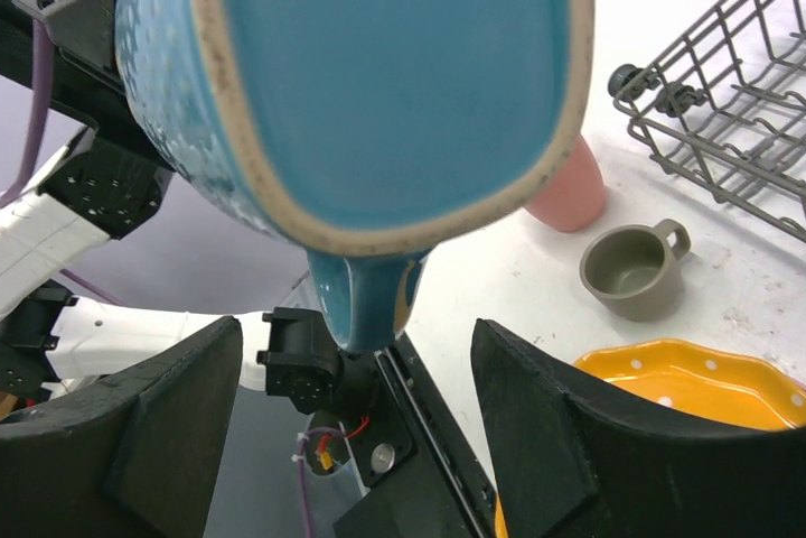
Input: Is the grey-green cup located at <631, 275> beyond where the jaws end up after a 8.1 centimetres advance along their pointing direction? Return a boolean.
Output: true
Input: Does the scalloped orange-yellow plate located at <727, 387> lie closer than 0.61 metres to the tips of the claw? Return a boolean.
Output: true
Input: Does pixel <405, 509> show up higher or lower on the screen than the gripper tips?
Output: lower
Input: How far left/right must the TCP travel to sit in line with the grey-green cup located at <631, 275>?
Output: right by 9 inches
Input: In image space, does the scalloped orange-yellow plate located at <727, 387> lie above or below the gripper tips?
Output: below
